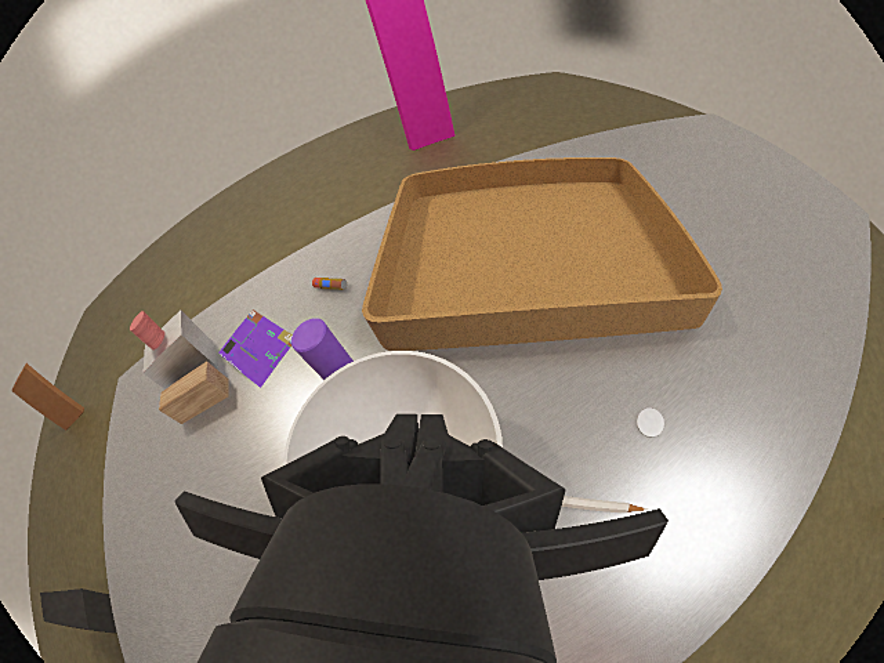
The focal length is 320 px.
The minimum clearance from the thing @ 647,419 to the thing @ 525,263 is 0.077 metres.
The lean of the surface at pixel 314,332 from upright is 89°.
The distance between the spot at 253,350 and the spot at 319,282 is 0.122 metres.
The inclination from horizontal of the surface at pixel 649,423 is 0°.
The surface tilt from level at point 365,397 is 64°.
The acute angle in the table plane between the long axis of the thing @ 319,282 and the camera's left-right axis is 18°.
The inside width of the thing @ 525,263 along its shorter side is 0.284 metres.
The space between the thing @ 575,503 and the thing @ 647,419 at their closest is 0.057 metres.
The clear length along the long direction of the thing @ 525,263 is 0.343 metres.
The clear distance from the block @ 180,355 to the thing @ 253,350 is 0.023 metres.
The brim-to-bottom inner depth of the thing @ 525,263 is 0.042 metres.
